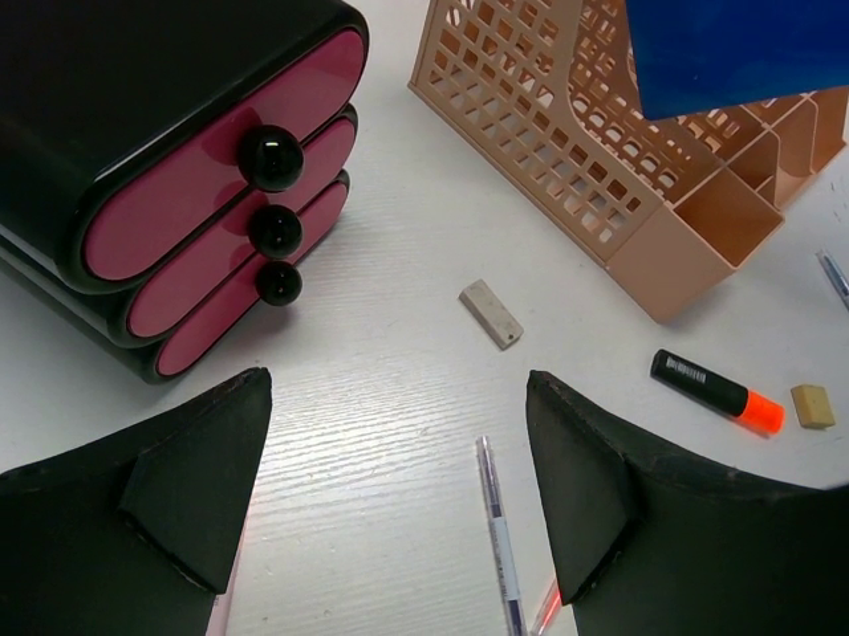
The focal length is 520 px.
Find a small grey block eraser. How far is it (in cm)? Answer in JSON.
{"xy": [479, 298], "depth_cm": 40.0}
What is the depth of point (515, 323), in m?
0.396
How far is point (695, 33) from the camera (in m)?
0.347
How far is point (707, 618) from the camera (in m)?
0.061
